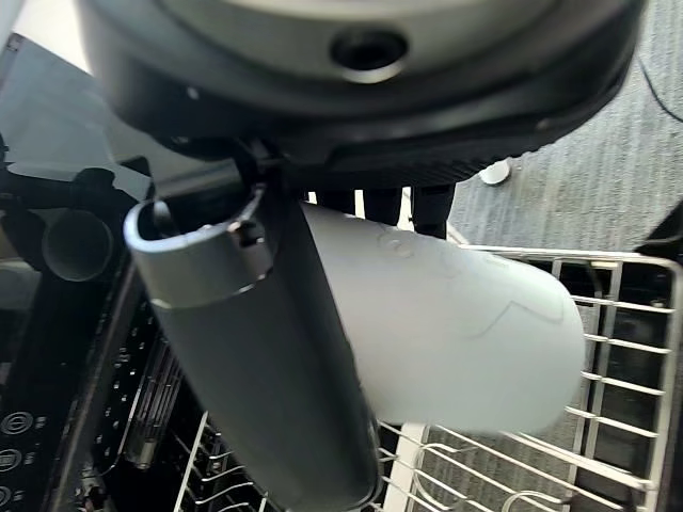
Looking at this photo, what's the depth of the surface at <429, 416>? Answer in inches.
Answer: 4.0
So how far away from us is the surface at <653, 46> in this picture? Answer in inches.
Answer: 25.1
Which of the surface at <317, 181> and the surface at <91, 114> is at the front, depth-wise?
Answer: surface at <317, 181>
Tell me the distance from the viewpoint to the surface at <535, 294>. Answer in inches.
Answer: 4.5
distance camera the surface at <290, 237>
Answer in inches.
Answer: 2.6
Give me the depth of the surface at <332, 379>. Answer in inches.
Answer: 3.0
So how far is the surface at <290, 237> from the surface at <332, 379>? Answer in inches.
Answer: 1.4
